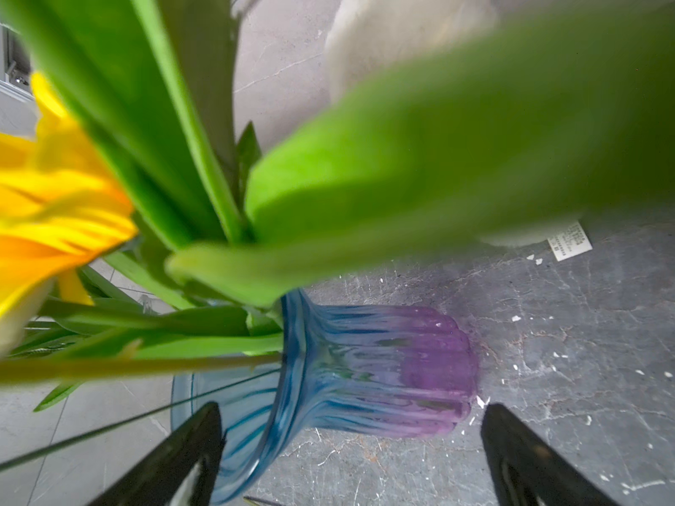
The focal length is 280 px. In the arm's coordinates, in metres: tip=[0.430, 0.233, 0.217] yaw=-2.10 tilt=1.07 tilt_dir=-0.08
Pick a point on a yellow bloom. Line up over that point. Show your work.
Yellow bloom: at (32, 219)
Spot straight below the gripper: (507, 407)
Gap right in the image ≈ -0.013 m
Gap up in the image ≈ 0.034 m
Image right, in the arm's axes = (cos(yaw), sin(yaw)) = (cos(-2.10), sin(-2.10)) = (-0.505, -0.863)
Image up, in the arm's axes = (-sin(yaw), cos(yaw)) = (0.863, -0.505)
Move = gap right * image right + gap up * image up = -0.013 * (-0.505, -0.863) + 0.034 * (0.863, -0.505) = (0.036, -0.006) m
Goal = tip + move = (0.430, 0.233) + (0.036, -0.006) = (0.466, 0.227) m
Distance to move = sqrt(0.036^2 + (-0.006)^2) = 0.036 m
Already lined up (within 0.02 m)? 0.036 >= 0.02, so no
